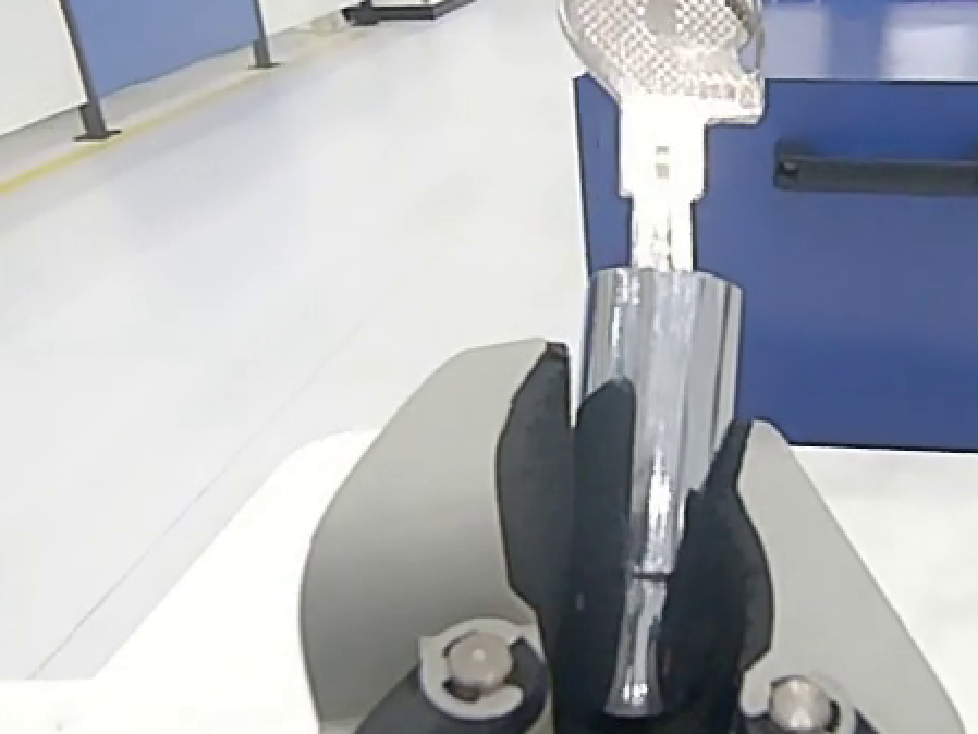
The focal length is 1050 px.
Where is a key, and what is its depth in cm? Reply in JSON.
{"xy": [658, 7], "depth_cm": 12.5}
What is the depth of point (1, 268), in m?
2.824
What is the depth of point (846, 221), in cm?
66.5
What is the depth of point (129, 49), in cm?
426.4
